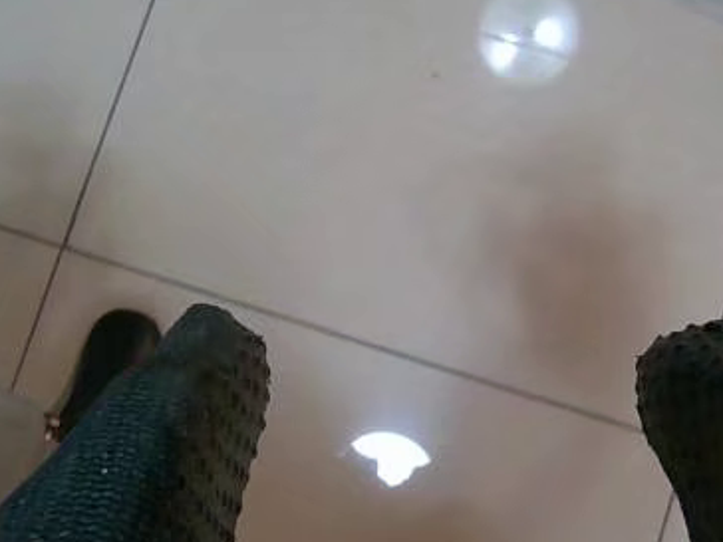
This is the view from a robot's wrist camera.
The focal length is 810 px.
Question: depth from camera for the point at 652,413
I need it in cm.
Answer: 9.9 centimetres.

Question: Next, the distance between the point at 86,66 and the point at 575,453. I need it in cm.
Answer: 55.4 centimetres.

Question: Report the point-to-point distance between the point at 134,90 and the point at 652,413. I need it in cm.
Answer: 70.8 centimetres.

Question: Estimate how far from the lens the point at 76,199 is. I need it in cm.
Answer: 72.9 centimetres.

